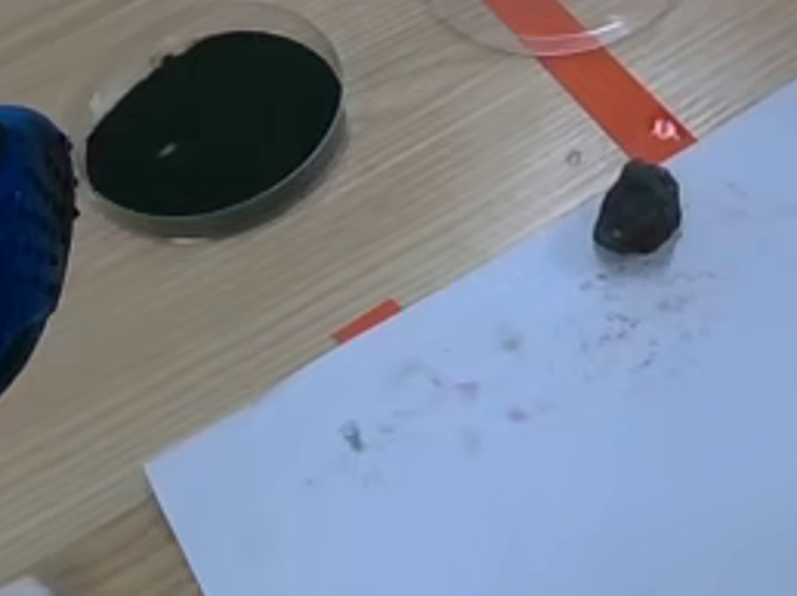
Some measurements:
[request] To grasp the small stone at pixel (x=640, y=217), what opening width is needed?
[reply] 22 mm
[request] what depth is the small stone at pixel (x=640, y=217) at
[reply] 334 mm
